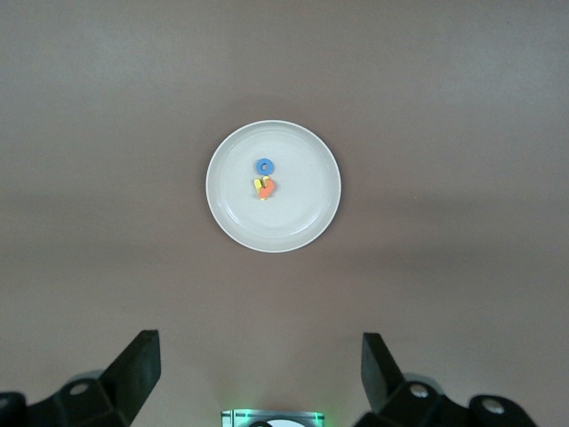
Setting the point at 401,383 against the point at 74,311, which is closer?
the point at 401,383

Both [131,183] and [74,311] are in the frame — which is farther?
[74,311]

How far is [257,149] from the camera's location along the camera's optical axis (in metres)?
0.507

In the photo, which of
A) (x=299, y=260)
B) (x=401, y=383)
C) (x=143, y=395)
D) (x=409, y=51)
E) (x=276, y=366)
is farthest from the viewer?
(x=276, y=366)

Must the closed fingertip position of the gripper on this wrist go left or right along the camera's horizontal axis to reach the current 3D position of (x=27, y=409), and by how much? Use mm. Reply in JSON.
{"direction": "left", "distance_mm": 68}

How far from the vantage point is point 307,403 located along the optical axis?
641mm

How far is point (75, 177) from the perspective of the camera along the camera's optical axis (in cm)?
52.7

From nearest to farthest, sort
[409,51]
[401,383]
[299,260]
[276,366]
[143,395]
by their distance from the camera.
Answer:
[401,383] < [143,395] < [409,51] < [299,260] < [276,366]

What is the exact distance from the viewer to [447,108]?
0.494 meters

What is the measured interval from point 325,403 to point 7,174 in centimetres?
66.3

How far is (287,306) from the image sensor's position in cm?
58.5

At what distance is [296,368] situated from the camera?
62.0 cm

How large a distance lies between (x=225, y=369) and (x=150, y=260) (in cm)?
24.2

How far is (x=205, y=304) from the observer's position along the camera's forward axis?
1.923 ft

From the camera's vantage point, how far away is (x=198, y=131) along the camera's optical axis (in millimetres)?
506

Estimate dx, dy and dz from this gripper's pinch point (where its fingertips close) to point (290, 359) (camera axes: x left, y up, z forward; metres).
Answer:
(-0.017, -0.200, 0.451)

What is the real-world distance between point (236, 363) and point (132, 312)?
20.4cm

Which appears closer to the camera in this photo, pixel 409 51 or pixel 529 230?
pixel 409 51

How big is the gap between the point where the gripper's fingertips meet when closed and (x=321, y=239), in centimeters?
39.3

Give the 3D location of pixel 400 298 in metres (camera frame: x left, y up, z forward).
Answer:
(-0.192, -0.141, 0.579)

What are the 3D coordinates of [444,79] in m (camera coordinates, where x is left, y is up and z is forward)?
(-0.224, 0.191, 0.483)

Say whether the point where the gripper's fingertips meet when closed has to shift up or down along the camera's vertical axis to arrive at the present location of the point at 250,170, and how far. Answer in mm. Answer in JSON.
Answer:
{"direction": "up", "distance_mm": 126}

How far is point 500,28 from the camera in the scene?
0.464m

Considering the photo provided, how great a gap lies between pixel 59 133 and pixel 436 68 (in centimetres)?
55.6

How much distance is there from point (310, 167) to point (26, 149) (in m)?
0.431

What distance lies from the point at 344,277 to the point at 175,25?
1.477ft

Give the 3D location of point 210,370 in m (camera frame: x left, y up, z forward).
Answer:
(0.139, -0.283, 0.624)
